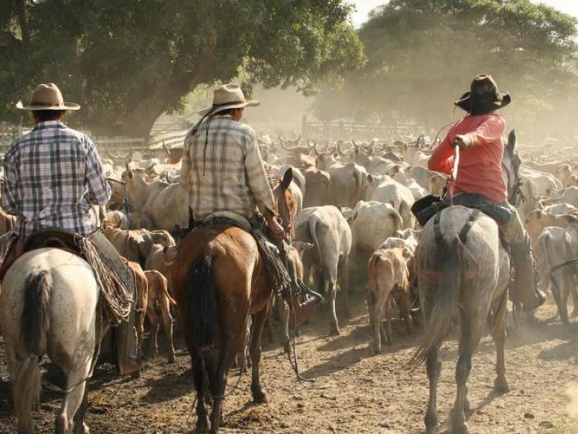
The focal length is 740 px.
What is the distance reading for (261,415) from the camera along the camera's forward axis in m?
6.54

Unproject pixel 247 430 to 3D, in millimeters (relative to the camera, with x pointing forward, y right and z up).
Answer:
(6236, -352, -1805)

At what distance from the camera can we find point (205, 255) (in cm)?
522

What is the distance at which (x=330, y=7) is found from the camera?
27.4 meters

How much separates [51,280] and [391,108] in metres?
50.6

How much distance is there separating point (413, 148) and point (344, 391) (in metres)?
21.3

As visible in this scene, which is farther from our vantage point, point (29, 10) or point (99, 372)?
point (29, 10)

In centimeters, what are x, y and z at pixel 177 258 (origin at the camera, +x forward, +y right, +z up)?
(543, -83, -30)

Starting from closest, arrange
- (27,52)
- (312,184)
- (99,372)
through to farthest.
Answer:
(99,372) < (312,184) < (27,52)

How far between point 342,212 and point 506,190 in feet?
19.8

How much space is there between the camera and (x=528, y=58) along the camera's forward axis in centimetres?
4783

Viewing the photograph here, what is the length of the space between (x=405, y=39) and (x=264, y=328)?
4137 cm

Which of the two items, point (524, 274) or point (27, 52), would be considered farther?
point (27, 52)

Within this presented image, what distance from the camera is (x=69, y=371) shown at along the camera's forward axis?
183 inches

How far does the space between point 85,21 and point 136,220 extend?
1113 cm

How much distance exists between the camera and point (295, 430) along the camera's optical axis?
6.23m

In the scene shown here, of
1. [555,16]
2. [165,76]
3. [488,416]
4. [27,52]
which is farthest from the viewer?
[555,16]

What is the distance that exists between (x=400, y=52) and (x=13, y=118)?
3132 centimetres

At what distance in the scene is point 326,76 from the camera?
101 feet

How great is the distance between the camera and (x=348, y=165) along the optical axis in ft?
56.6

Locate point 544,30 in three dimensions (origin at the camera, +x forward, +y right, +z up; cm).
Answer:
(4721, 1636, 1189)

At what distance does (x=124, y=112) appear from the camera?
28.3 m
